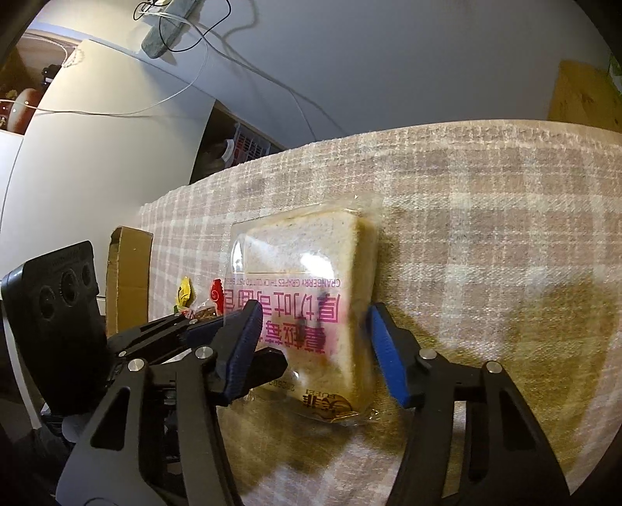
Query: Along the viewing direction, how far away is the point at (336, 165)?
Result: 156 mm
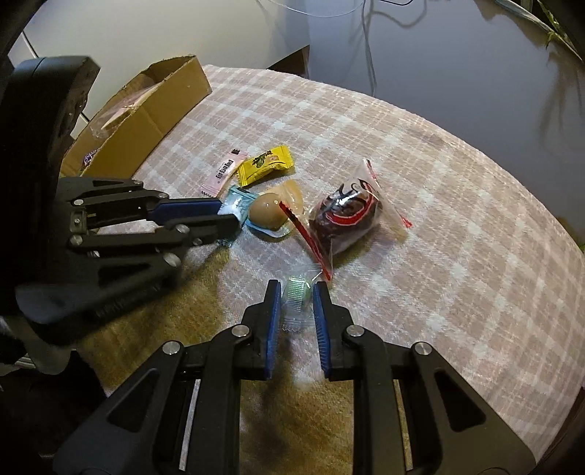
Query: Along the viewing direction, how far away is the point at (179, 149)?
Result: 215 mm
